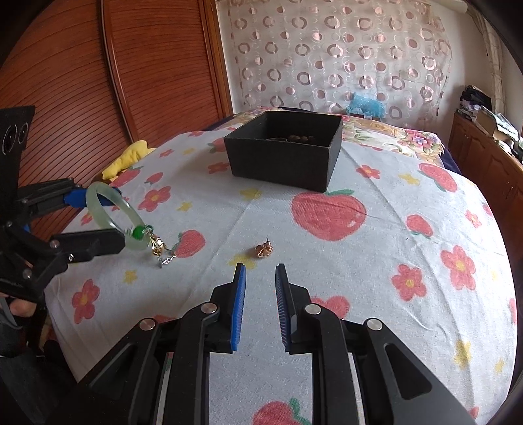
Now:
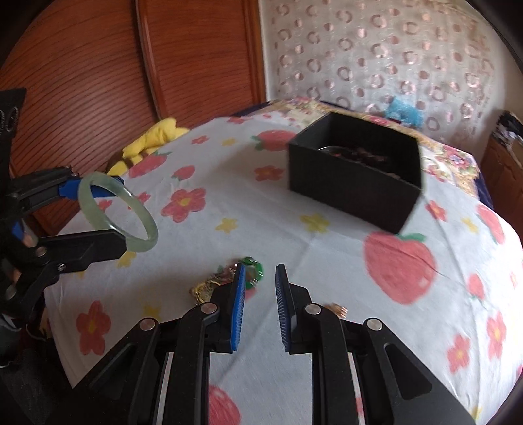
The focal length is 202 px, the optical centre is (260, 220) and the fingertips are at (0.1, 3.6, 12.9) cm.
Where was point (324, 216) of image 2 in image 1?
[259, 188]
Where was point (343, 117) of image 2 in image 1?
[280, 113]
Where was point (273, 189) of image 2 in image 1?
[221, 177]
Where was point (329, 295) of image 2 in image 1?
[261, 240]
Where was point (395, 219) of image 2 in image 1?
[317, 179]
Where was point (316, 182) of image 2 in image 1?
[249, 164]
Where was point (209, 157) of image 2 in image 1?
[173, 164]
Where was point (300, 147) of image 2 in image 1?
[232, 139]
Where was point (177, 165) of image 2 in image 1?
[148, 174]
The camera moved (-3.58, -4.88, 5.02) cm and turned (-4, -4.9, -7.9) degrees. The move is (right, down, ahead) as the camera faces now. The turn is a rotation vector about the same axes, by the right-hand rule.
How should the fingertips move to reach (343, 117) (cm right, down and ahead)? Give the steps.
Match in image 1: (280, 113)
Lens distortion: too large to triangulate
Depth by eye ≈ 22.9 cm
Right of the camera ≈ 11.1 cm
Down from the camera ≈ -13.7 cm
From the fingertips = (right, down, depth) - fingertips = (11.1, -13.7, 22.9) - (0.1, 3.6, 12.9) = (11.0, -17.3, 10.0) cm
Would closing now pinch that exact spot? no
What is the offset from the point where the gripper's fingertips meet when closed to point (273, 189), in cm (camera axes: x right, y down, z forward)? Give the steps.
Match in image 1: (221, 177)
Lens distortion: small
Without the rotation = (221, 177) rotated by (4, 4.9, 7.9) degrees = (245, 159)
Shift in y = 159 - 189 = -30 px
Pixels from centre = 159 - 220 = -61 px
Depth = (focal length × move down - pixels from centre × move ahead) / shift = (202 × (-4.88) - (-61) × 5.02) / (-30) = (-985.76 - (-306.22)) / (-30) = -679.54 / (-30) = 22.7 cm
Right of the camera = (x - centre x) × depth / focal length = (273 - 260) × 22.7 / 202 = 1.5 cm
Down from the camera = (y - centre y) × depth / focal length = (189 - 220) × 22.7 / 202 = -3.5 cm
From the fingertips = (right, down, depth) - fingertips = (1.5, -3.5, 22.7) - (0.1, 3.6, 12.9) = (1.4, -7.1, 9.8) cm
Would closing now pinch that exact spot? no
